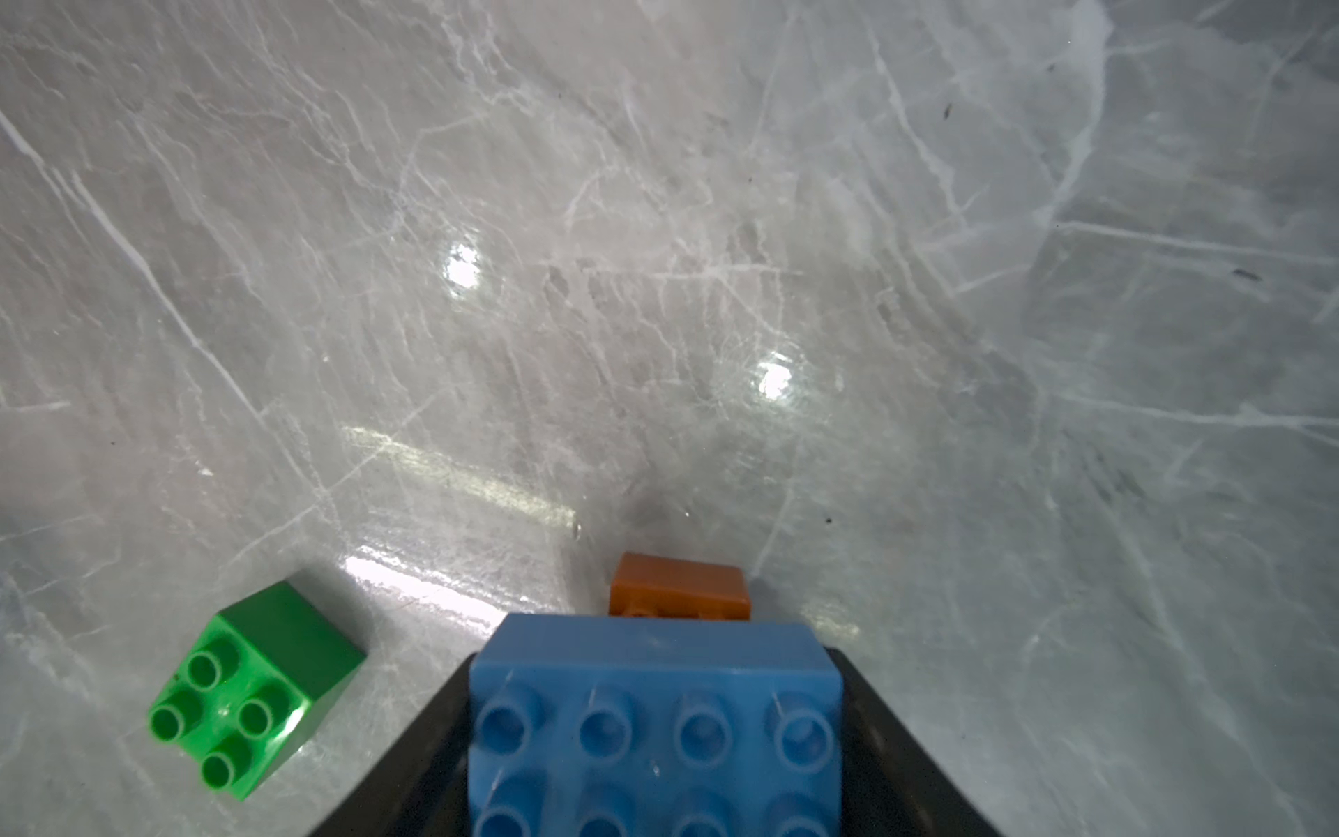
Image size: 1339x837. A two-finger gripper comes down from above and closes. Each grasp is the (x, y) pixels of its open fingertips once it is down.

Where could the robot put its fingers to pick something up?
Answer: [[202, 605], [354, 744]]

